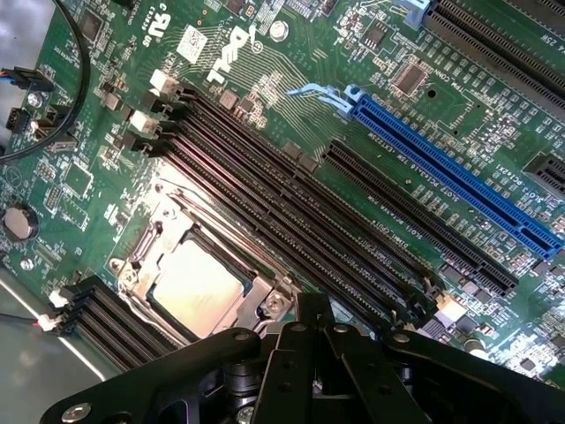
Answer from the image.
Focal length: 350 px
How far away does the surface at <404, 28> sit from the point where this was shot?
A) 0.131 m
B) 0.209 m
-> A
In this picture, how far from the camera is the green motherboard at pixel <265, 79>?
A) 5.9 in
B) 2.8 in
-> A
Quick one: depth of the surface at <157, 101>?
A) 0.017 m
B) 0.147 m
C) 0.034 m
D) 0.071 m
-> B
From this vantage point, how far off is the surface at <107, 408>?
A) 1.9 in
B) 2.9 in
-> B
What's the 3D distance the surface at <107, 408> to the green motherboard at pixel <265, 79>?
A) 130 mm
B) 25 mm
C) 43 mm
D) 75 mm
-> A
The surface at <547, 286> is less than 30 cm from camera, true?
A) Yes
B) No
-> A
